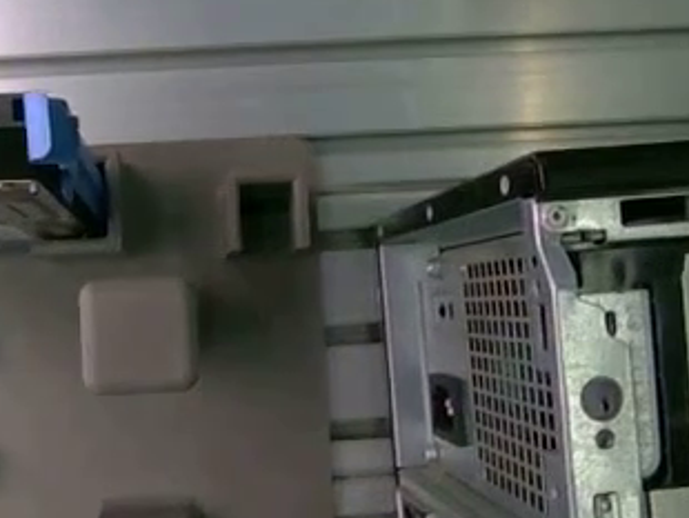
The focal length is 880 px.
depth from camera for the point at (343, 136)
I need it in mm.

375

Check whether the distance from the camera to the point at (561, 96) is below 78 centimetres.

yes

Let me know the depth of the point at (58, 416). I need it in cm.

34.0

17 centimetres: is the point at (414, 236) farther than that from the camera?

yes

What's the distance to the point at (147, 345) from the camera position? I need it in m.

0.215

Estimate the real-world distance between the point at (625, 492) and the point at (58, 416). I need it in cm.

22.2

